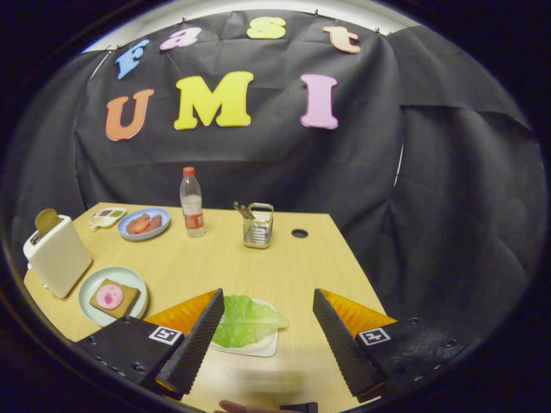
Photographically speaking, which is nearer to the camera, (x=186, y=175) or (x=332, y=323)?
(x=332, y=323)

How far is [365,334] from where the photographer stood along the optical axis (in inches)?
2.44

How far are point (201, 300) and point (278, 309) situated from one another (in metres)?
0.24

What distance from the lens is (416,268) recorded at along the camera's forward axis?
0.55 metres

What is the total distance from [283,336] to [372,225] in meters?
0.77

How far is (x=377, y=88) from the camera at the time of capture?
22.91 inches

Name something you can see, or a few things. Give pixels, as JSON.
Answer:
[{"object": "toaster", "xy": [56, 258]}]

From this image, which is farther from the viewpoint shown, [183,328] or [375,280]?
[375,280]

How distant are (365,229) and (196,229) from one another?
0.77 m

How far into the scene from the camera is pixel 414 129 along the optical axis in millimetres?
560

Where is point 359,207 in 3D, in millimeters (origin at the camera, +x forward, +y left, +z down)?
(821, -399, 6)

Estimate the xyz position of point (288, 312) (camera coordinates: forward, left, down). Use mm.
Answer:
(287, -26, 223)

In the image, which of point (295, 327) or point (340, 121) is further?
point (340, 121)

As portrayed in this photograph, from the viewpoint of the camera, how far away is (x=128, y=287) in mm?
257

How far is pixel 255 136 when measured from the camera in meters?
0.72

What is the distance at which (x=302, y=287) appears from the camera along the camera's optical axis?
0.35m

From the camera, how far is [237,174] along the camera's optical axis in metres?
0.78

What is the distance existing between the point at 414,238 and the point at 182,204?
0.86 m
